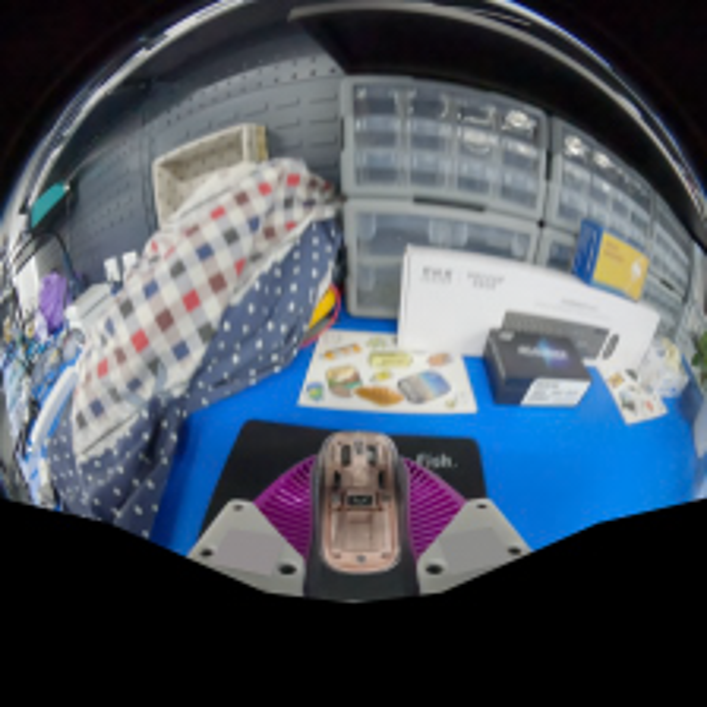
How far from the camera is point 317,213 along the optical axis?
1.180 ft

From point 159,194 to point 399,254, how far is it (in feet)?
1.736

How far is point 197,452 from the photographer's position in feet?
0.862

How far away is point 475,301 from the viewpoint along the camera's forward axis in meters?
0.327

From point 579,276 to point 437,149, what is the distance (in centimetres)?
27.2

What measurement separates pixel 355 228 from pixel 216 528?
1.222 ft

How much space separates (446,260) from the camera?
30.5 cm

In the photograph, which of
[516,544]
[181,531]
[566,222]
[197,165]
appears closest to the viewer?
[516,544]

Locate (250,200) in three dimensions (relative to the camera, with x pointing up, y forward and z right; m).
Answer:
(0.190, 0.290, -0.129)

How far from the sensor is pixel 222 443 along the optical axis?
0.905ft

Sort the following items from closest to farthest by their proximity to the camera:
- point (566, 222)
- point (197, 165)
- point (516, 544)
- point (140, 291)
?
point (516, 544) < point (140, 291) < point (566, 222) < point (197, 165)

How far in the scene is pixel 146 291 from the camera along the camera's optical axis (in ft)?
0.735

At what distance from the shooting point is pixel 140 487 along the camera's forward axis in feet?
0.601

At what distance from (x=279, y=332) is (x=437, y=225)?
25.2 cm

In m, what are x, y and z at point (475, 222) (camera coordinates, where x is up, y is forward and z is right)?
(0.178, 0.322, 0.165)

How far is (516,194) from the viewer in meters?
0.281

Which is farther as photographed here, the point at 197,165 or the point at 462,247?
the point at 197,165

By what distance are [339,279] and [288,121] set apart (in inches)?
13.67

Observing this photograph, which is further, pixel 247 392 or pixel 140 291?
pixel 247 392

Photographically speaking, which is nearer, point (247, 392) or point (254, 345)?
point (254, 345)

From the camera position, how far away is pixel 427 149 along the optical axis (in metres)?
0.275

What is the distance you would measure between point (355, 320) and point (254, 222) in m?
0.230

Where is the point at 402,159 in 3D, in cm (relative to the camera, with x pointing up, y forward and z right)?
(25.0, 29.0, 6.3)
